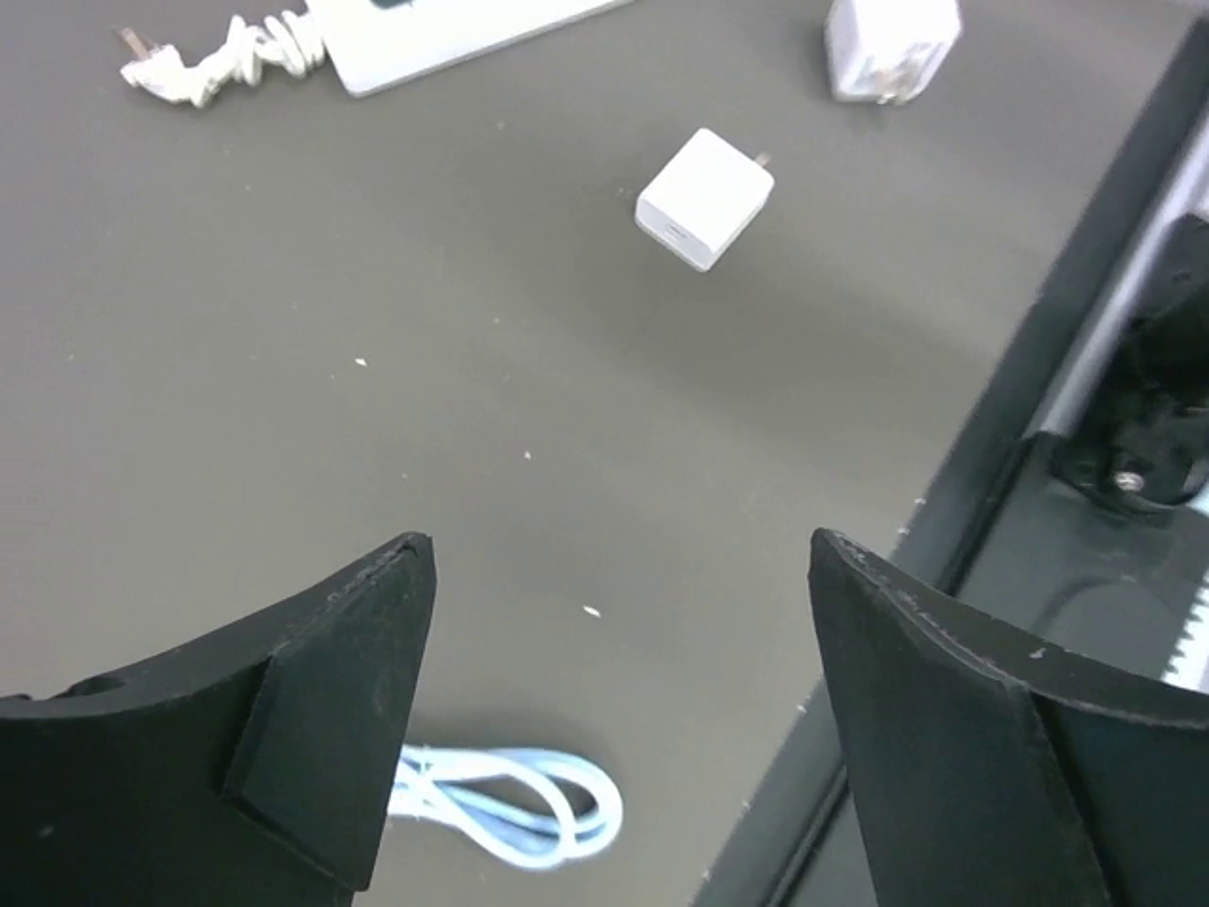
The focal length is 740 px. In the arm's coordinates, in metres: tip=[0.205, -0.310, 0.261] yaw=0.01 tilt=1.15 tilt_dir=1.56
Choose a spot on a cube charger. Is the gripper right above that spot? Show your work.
Cube charger: pixel (703, 197)
Where the gripper would land: (601, 621)
Gap right in the image ≈ 0.053 m
Gap up in the image ≈ 0.226 m
Image right, in the arm's axes = (cos(yaw), sin(yaw)) = (cos(0.01), sin(0.01)) = (1.000, 0.010)
Image up, in the arm's axes = (-sin(yaw), cos(yaw)) = (-0.010, 1.000)
Move = gap right × image right + gap up × image up = 0.053 × (1.000, 0.010) + 0.226 × (-0.010, 1.000) = (0.051, 0.227) m
Goal = tip + move = (0.205, -0.310) + (0.051, 0.227) = (0.256, -0.083) m
Length of the move = √(0.051² + 0.227²) = 0.233 m
Lined up (within 0.02 m)? 0.233 ≥ 0.02, so no
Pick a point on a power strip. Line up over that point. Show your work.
Power strip: pixel (454, 34)
Where the gripper would land: (601, 621)
Gap right in the image ≈ -0.092 m
Gap up in the image ≈ 0.336 m
Image right, in the arm's axes = (cos(yaw), sin(yaw)) = (cos(0.01), sin(0.01)) = (1.000, 0.010)
Image up, in the arm's axes = (-sin(yaw), cos(yaw)) = (-0.010, 1.000)
Move = gap right × image right + gap up × image up = -0.092 × (1.000, 0.010) + 0.336 × (-0.010, 1.000) = (-0.095, 0.335) m
Goal = tip + move = (0.205, -0.310) + (-0.095, 0.335) = (0.110, 0.025) m
Length of the move = √((-0.095)² + 0.335²) = 0.348 m
Lined up before the move (within 0.02 m)? 0.348 ≥ 0.02, so no
